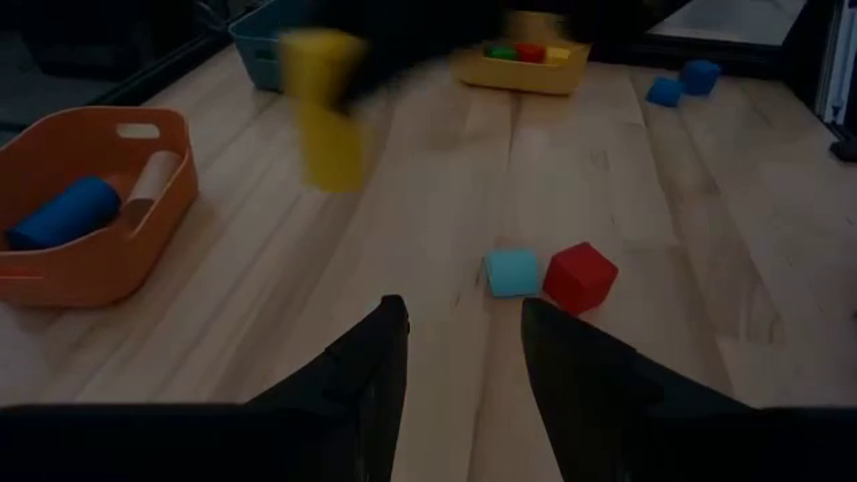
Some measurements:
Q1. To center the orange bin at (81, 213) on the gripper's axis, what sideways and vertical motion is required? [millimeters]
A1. Left: 245 mm, down: 22 mm.

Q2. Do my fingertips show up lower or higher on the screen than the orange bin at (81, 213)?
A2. Lower.

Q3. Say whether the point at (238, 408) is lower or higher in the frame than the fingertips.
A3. Lower.

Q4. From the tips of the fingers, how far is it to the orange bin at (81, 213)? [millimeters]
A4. Roughly 305 mm.

